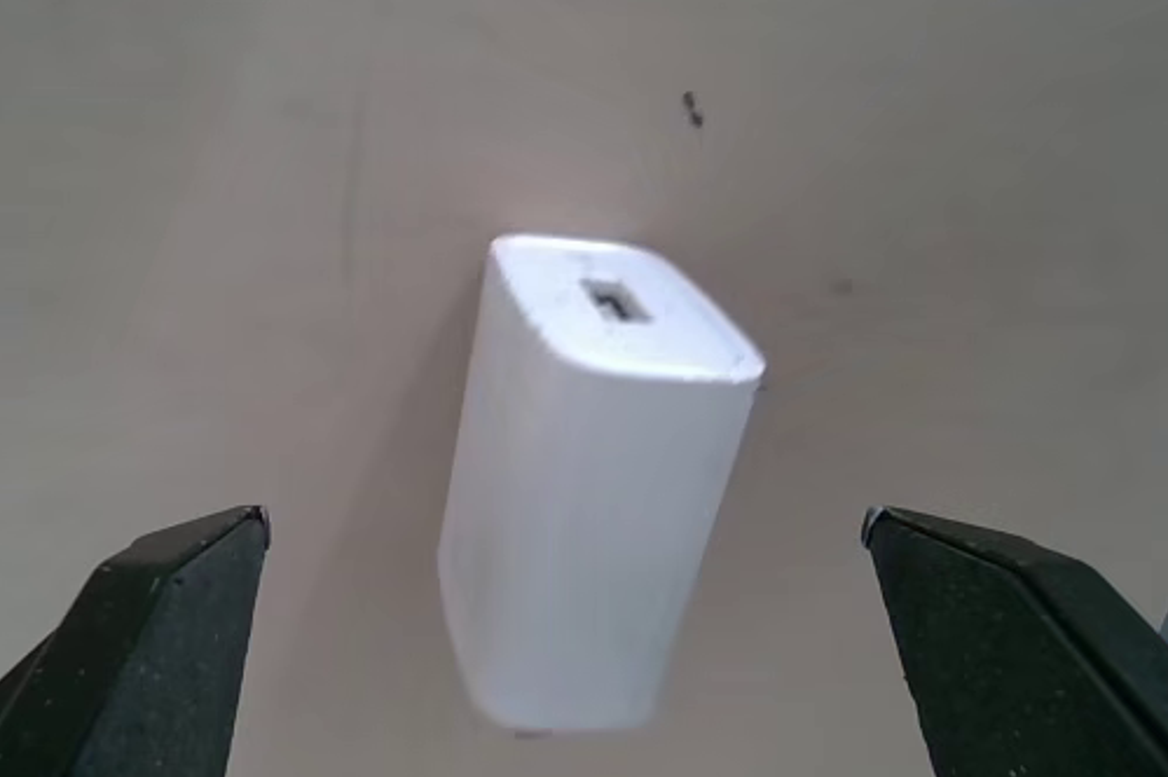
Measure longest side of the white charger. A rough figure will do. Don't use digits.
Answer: Six centimetres.
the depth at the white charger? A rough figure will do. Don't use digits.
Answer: Nine centimetres.
